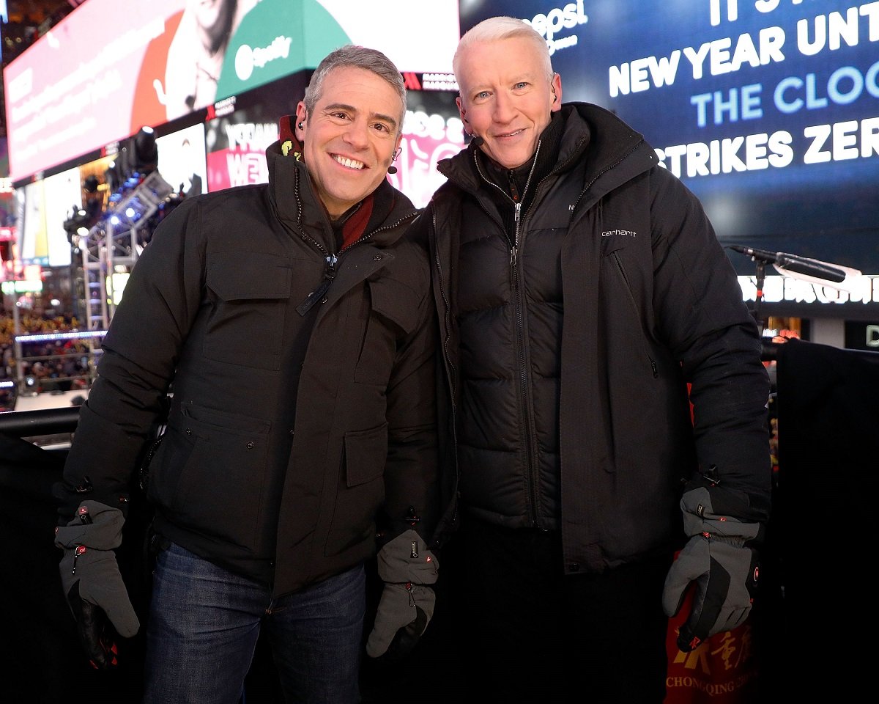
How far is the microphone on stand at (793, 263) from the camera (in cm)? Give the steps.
Opposite edges: (727, 247), (845, 276)
Physical size ≈ 35.4 cm
Size in the image = sqrt((845 - 727)^2 + (276 - 247)^2) = 122 px
Focal length ≈ 760 px
Distance from the camera = focal length * physical size / size in the image = 760 * 35.4 / 122 = 220.5 cm
